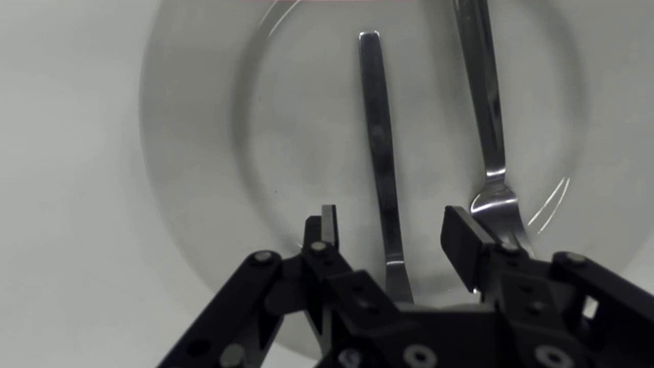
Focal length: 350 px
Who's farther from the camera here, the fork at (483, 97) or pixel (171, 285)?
pixel (171, 285)

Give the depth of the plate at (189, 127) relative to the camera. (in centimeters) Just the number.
17.1

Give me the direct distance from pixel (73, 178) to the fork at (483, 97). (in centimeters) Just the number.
21.8

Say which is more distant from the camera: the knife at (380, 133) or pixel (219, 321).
knife at (380, 133)

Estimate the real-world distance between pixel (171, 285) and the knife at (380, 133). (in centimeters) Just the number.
14.5

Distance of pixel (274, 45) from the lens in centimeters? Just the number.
17.5

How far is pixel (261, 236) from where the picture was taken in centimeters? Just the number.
18.4

